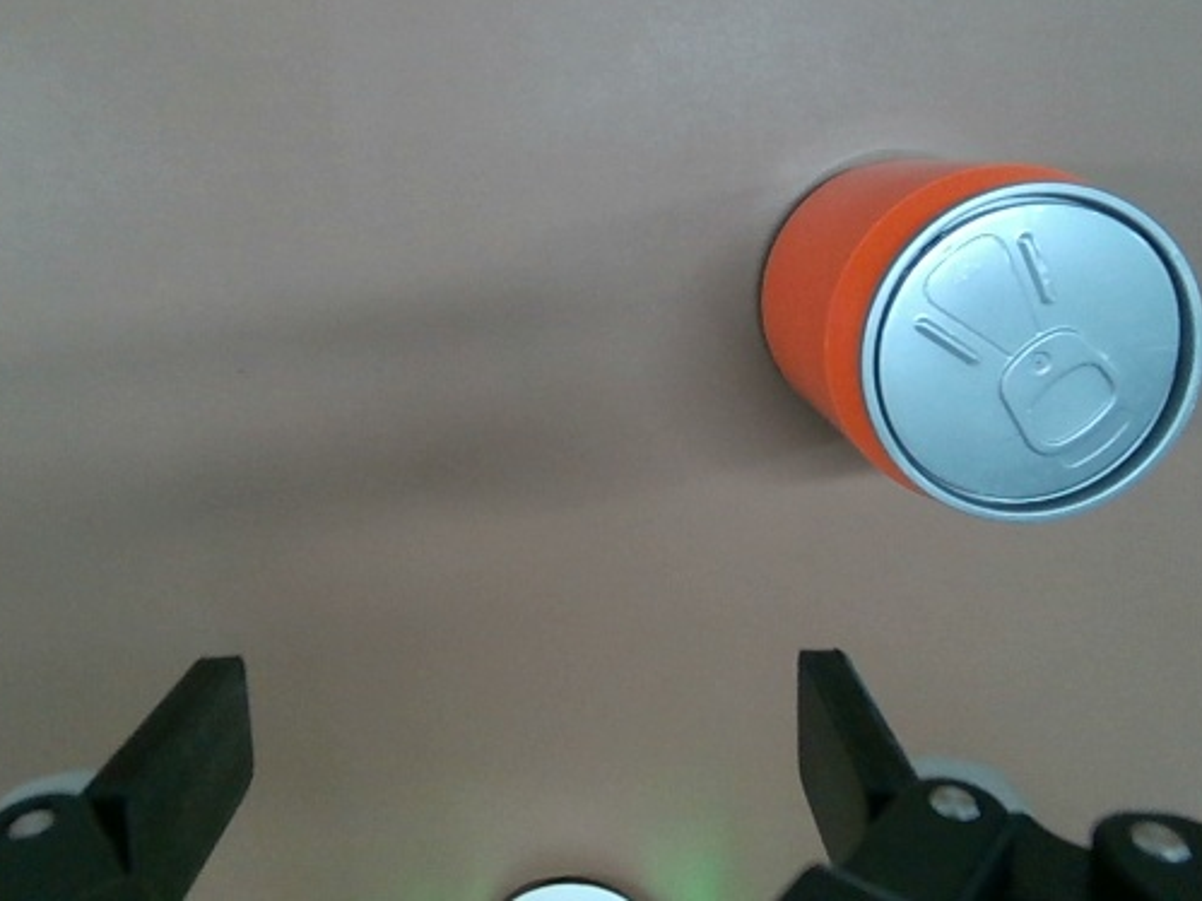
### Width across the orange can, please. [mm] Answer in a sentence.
That'd be about 162 mm.

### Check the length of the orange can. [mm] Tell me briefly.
Maybe 242 mm.

